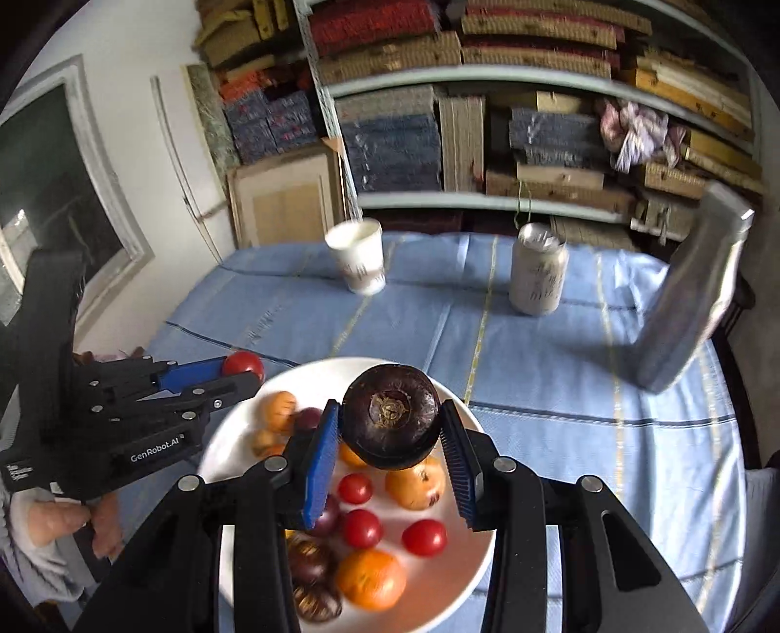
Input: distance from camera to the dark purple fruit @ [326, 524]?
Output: 18.0 cm
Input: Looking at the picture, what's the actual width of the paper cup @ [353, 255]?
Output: 5.9 cm
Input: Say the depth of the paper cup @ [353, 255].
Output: 35.7 cm
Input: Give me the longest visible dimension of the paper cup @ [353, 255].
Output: 10.3 cm
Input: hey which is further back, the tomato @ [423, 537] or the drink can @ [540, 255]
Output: the drink can
